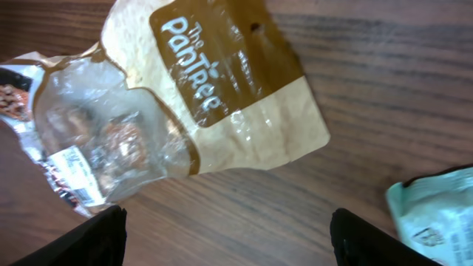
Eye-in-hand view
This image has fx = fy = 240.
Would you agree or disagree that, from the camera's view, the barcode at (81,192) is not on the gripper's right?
Agree.
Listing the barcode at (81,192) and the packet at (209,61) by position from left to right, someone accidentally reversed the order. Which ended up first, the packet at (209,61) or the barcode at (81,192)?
The packet.
